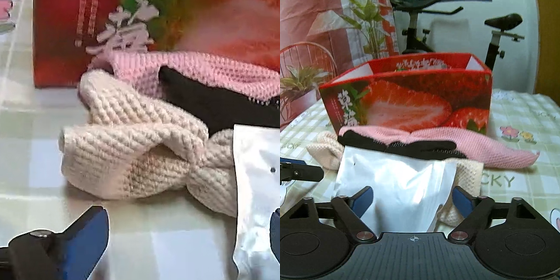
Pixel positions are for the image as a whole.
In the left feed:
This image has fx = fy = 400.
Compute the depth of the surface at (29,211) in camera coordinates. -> 0.202 m.
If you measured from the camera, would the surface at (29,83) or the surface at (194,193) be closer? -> The surface at (194,193).
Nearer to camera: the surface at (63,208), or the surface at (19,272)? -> The surface at (19,272).
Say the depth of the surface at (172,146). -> 0.192 m.
